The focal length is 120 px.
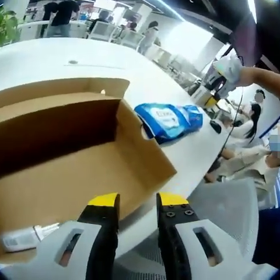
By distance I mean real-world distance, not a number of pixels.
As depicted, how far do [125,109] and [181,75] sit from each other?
2.638 m

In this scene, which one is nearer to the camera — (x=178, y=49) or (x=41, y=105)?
(x=41, y=105)

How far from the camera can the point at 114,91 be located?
0.740 feet

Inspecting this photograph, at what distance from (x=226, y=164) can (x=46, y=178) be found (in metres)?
1.119

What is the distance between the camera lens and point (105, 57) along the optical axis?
1.776ft

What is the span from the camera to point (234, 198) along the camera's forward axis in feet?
0.600

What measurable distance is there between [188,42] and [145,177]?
5210 mm

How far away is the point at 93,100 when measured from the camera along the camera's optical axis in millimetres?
170

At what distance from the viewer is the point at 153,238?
176mm

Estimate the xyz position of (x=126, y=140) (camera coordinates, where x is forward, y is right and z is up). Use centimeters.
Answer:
(22.2, -2.4, -0.1)

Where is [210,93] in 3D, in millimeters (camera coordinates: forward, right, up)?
(318, 221, 144)

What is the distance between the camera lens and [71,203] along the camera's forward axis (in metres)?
0.147

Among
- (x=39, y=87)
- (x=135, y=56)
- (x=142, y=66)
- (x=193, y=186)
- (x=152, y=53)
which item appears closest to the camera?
(x=39, y=87)

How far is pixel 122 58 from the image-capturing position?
2.070 feet

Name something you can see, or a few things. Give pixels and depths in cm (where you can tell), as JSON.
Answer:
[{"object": "small white tube", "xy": [20, 238]}, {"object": "white table", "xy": [35, 58]}, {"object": "open cardboard box", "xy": [64, 157], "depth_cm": 18.2}, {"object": "blue wipes pack", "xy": [166, 119], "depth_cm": 33.6}]

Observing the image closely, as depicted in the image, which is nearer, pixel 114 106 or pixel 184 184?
pixel 114 106

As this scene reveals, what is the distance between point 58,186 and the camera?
151 millimetres

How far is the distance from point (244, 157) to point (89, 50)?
1.269 m
